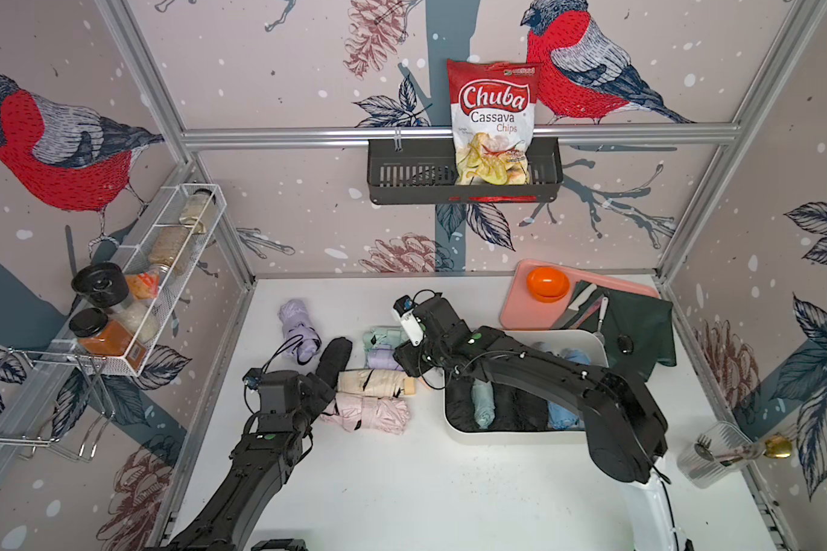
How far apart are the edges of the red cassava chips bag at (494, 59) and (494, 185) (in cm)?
23.4
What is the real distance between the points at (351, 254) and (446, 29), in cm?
60.8
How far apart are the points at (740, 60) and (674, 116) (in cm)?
13.9
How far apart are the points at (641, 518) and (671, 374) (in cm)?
51.2
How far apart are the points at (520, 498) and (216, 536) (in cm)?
57.5
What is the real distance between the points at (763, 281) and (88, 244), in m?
1.258
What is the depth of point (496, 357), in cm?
64.9
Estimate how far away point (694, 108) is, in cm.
92.7
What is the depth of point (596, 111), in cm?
95.4
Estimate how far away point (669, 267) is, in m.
1.233
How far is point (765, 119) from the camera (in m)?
0.901
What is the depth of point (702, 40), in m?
0.836
